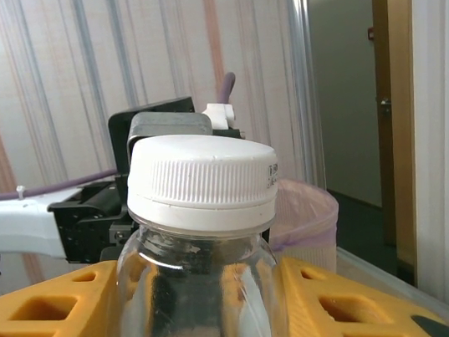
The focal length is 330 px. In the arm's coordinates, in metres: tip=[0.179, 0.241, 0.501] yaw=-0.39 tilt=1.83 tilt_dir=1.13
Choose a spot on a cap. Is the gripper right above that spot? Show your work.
Cap: at (202, 176)
Where the gripper would land: (198, 276)
Gap right in the picture: about 0.006 m
Gap up in the picture: about -0.014 m (measured parallel to the ground, though from here the point appears above the landing spot)
Picture right, in the arm's axes = (cos(yaw), sin(yaw)) = (cos(-0.39), sin(-0.39)) = (0.925, -0.380)
Picture up, in the arm's axes = (-sin(yaw), cos(yaw)) = (0.380, 0.925)
Move = gap right * picture right + gap up * picture up = 0.006 * (0.925, -0.380) + (-0.014) * (0.380, 0.925) = (0.000, -0.015) m
Goal = tip + move = (0.179, 0.241) + (0.000, -0.015) = (0.179, 0.226) m
Distance to move = sqrt(0.000^2 + (-0.015)^2) = 0.015 m
Lined up (within 0.02 m)? 0.015 < 0.02, so yes
